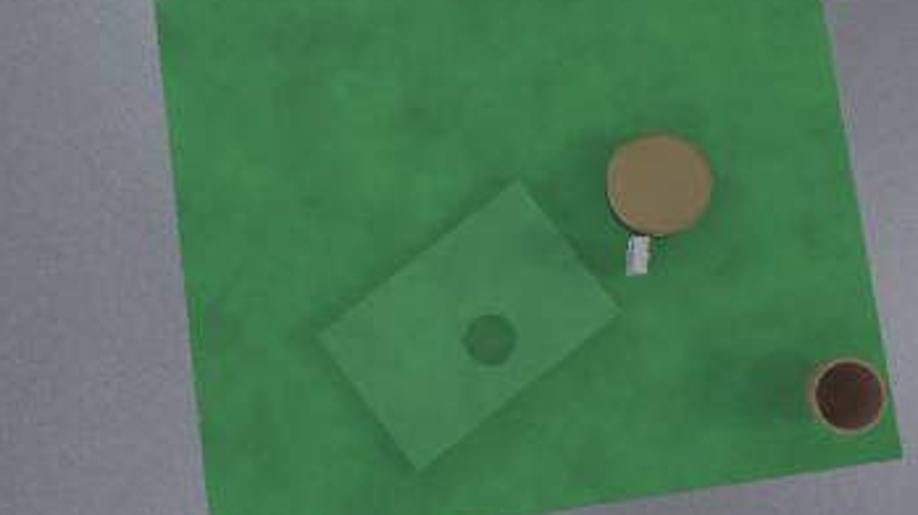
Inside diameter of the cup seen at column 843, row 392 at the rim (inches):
2.0 inches
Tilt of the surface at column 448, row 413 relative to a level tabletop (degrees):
0 degrees
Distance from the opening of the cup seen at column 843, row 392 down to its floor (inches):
2.3 inches
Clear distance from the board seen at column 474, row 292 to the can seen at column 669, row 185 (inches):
1.7 inches
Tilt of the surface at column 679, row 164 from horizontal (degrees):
1 degree
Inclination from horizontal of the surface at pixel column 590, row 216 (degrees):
0 degrees
